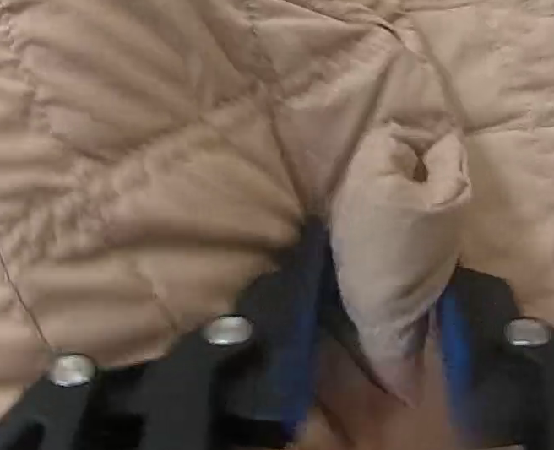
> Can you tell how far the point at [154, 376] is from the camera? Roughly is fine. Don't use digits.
Seventy-six millimetres
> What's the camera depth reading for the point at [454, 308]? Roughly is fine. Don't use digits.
Eighty-nine millimetres
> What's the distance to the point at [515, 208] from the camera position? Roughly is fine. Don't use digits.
One hundred forty-eight millimetres
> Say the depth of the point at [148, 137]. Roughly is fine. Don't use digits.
One hundred eight millimetres
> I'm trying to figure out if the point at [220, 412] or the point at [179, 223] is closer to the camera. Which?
The point at [220, 412]
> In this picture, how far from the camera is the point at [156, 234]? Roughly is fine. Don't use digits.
One hundred seven millimetres
